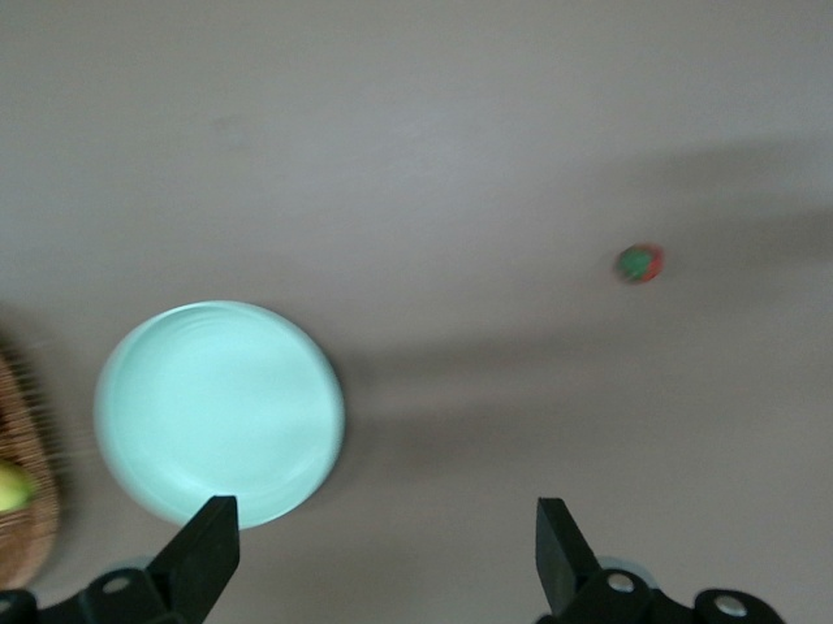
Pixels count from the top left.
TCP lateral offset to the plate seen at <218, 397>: 0.166 meters left
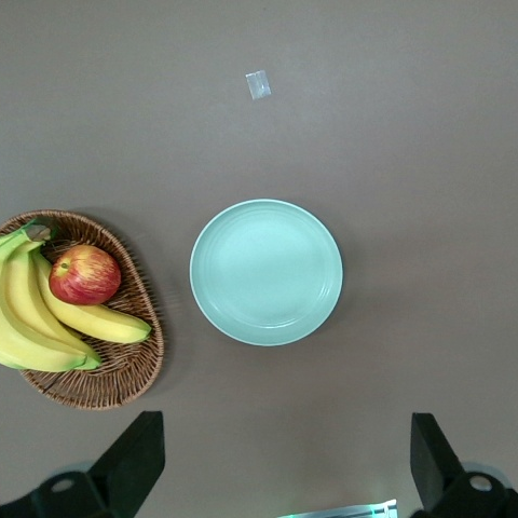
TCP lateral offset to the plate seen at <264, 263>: 0.057 meters left
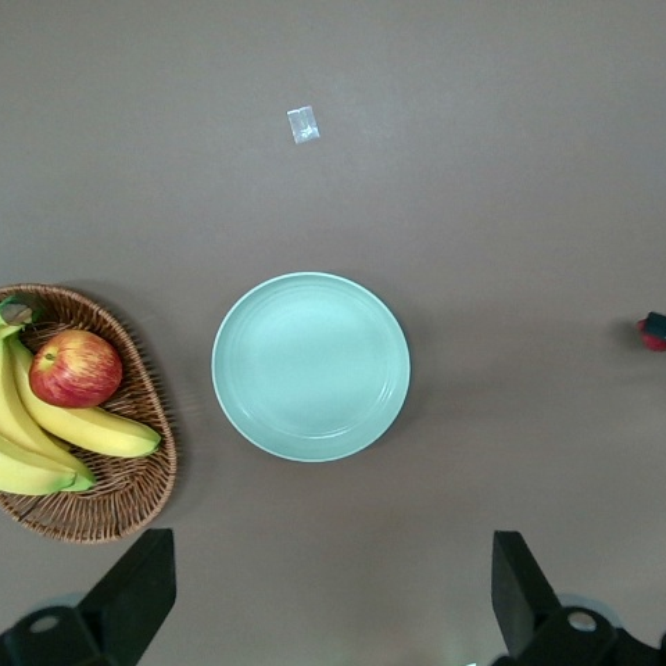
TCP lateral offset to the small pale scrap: 0.054 meters left
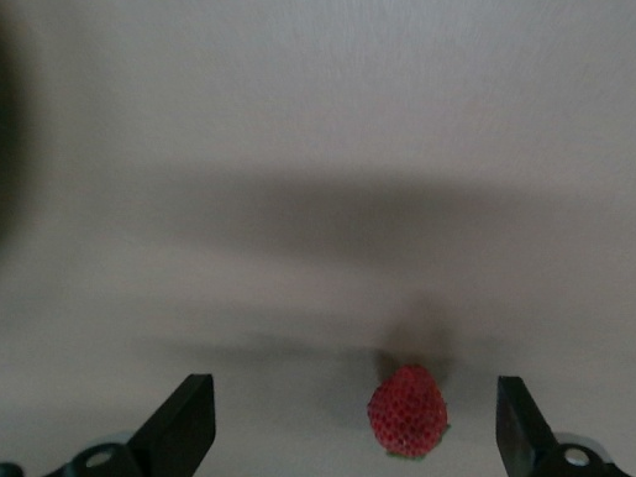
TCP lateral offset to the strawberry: 0.017 meters right
